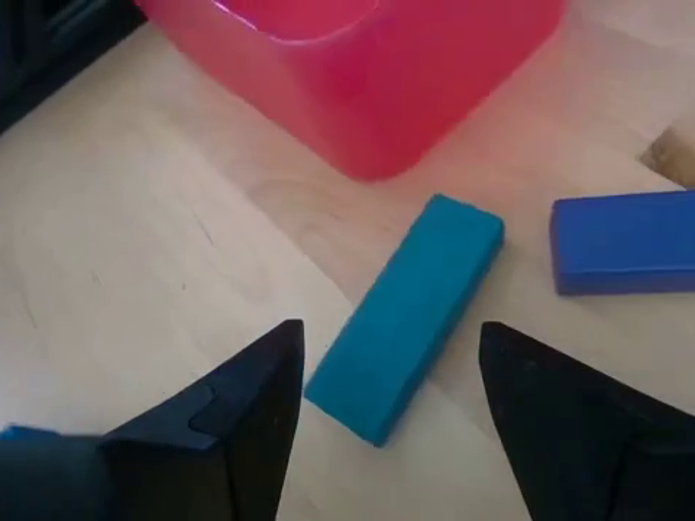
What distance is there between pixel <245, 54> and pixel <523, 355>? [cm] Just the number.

11.5

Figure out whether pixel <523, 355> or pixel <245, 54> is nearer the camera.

pixel <523, 355>

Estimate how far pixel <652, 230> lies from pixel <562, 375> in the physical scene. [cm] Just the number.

6.8

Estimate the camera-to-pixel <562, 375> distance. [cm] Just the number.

7.5

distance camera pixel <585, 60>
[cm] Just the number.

16.9

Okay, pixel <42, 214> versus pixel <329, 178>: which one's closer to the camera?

pixel <329, 178>

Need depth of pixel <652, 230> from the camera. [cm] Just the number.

11.9

